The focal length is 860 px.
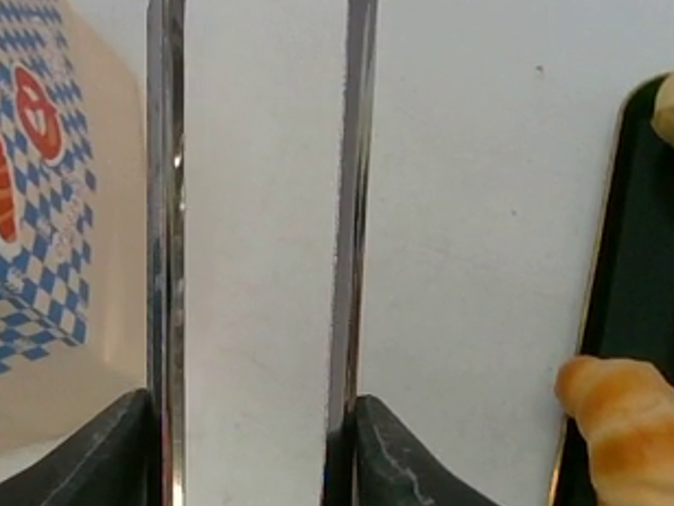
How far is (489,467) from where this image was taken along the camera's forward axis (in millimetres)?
449

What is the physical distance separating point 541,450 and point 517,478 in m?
0.02

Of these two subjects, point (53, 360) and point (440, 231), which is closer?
point (53, 360)

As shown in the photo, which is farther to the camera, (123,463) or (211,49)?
(211,49)

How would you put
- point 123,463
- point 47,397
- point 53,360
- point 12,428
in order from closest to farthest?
point 123,463 → point 53,360 → point 47,397 → point 12,428

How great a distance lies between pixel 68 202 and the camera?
1.507 feet

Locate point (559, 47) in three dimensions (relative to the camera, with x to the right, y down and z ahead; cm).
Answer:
(14.0, -13.0, 56.4)

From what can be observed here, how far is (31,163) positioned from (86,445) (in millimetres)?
346

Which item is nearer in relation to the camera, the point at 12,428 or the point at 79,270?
the point at 79,270

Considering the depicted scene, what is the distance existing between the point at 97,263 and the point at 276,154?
16.8 centimetres

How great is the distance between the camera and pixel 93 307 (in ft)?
1.49

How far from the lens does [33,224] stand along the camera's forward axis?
41.5 cm

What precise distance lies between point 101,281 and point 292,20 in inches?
10.79

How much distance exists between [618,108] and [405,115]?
0.13m

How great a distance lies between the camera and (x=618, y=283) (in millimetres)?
470

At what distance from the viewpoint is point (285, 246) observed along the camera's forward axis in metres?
0.55

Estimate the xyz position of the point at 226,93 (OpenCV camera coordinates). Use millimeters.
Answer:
(-81, -116, 634)

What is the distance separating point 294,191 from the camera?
22.54 inches

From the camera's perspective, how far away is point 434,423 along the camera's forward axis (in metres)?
0.47

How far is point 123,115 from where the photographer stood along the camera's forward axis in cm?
60.9

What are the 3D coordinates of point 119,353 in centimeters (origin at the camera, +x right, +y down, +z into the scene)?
(-12.2, 5.6, 47.0)

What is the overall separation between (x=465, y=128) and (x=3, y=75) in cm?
27.9

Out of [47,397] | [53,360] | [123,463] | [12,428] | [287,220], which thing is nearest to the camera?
[123,463]
